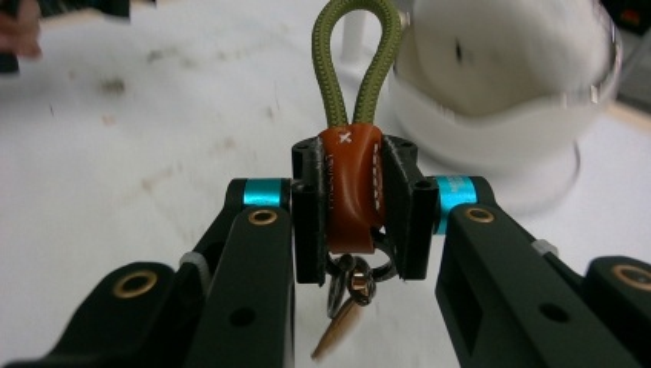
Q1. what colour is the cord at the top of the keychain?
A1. olive green

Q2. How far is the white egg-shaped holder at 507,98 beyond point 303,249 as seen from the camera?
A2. 10.3 centimetres

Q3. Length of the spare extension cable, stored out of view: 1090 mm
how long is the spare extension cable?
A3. The spare extension cable is 1090 mm long.

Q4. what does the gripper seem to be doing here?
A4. It seems to be picking up or carrying a keychain by its leather part.

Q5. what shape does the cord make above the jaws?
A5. It makes a narrow upright loop, like a teardrop.

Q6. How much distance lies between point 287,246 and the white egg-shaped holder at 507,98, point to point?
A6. 18.3 centimetres

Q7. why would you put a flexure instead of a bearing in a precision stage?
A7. A flexure bends elastically, so it moves without backlash or sliding friction.

